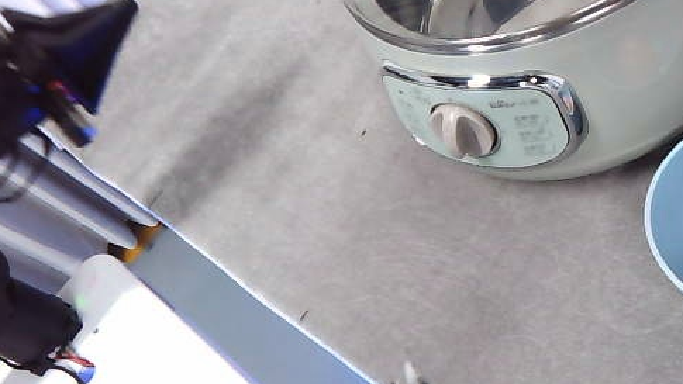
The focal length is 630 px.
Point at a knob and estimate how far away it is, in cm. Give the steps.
Location: (464, 130)
Opposite edges: (446, 104), (482, 156)
Size in the image = sqrt((482 - 446)**2 + (156 - 104)**2) = 63 px
Real size ~ 3.7 cm
Depth = focal length * real size / size in the image = 630 * 3.7 / 63 = 37.0 cm
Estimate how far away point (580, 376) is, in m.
0.357
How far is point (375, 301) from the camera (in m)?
0.433
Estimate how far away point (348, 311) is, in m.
0.438
